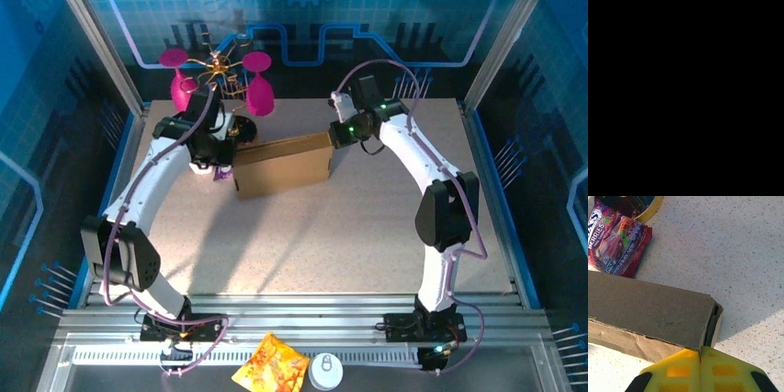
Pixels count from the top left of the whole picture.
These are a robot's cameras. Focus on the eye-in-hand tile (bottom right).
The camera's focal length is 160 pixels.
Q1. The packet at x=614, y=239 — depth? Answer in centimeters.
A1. 29.9 cm

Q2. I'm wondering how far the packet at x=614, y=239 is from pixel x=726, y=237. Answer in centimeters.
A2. 20.1 cm

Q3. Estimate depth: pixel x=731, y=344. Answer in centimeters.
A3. 24.9 cm

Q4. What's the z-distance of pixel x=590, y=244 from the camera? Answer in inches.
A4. 12.5 in

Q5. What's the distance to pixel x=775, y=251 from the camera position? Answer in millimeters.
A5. 251 mm

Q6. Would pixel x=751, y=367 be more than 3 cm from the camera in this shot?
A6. yes

